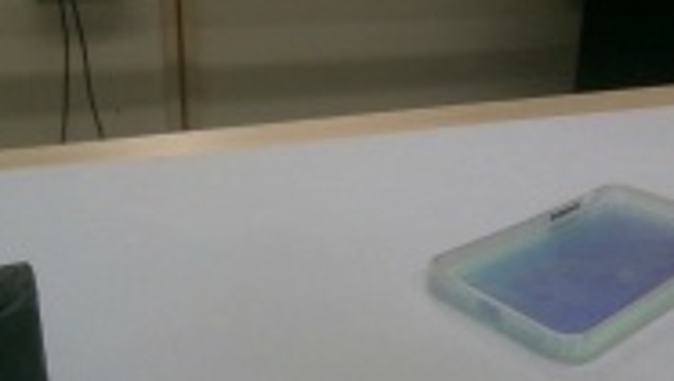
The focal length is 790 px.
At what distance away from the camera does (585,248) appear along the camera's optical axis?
352mm

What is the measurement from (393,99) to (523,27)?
380mm

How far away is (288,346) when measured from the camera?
0.908 ft

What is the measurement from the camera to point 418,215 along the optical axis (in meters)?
0.383

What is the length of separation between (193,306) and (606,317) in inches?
6.25

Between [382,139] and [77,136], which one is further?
[77,136]

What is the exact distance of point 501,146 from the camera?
477 mm

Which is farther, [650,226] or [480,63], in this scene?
[480,63]

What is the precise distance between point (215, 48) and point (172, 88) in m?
0.120

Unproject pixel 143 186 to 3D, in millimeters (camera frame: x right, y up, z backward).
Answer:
(-98, 1, -400)

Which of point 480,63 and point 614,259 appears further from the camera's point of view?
point 480,63

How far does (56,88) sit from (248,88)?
38.7 centimetres

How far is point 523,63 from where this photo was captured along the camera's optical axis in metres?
1.958

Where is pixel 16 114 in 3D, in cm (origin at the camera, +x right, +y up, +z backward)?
(-58.1, 13.6, -143.5)

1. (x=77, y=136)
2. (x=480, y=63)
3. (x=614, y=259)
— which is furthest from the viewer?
(x=480, y=63)

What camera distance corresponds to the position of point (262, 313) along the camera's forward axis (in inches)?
11.67

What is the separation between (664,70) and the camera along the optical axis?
1569 millimetres

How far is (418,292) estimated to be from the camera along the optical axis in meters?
0.315

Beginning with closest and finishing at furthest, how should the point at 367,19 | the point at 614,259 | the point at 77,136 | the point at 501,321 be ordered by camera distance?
the point at 501,321 < the point at 614,259 < the point at 77,136 < the point at 367,19

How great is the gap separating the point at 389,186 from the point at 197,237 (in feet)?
0.363

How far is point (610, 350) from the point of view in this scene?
0.283m

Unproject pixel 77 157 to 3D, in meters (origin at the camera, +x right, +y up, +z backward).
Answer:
(-0.162, 0.020, -0.495)

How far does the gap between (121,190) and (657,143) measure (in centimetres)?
32.6
